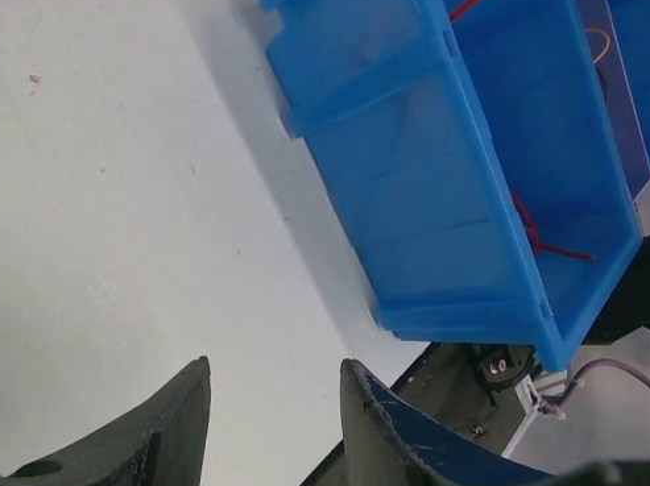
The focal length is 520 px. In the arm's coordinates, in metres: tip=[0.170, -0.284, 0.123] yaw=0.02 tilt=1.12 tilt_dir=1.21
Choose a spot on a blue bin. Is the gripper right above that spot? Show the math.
Blue bin: pixel (369, 66)
Where the gripper would land: (126, 370)
Gap right in the image ≈ 0.090 m
Gap up in the image ≈ 0.147 m
Image right, in the arm's axes = (cos(yaw), sin(yaw)) = (cos(0.02), sin(0.02)) = (1.000, 0.020)
Image up, in the arm's axes = (-sin(yaw), cos(yaw)) = (-0.020, 1.000)
Move = gap right × image right + gap up × image up = 0.090 × (1.000, 0.020) + 0.147 × (-0.020, 1.000) = (0.087, 0.149) m
New position = tip + move = (0.170, -0.284) + (0.087, 0.149) = (0.257, -0.135) m
Length of the move = √(0.087² + 0.149²) = 0.173 m
Lined up (within 0.02 m)? 0.173 ≥ 0.02, so no
